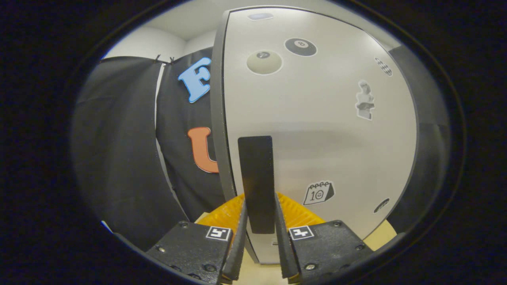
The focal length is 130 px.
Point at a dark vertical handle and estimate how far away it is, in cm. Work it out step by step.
Location: (254, 145)
Edges: (243, 186), (274, 184)
Apparent span = √((274 - 243)² + (186 - 184)²) = 31 px
Actual span ≈ 2.8 cm
Distance from the camera = focal length · actual span / apparent span = 130 · 2.8 / 31 = 11.7 cm
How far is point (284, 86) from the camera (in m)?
0.127
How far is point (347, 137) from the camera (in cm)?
12.8
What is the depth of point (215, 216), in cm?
8.5
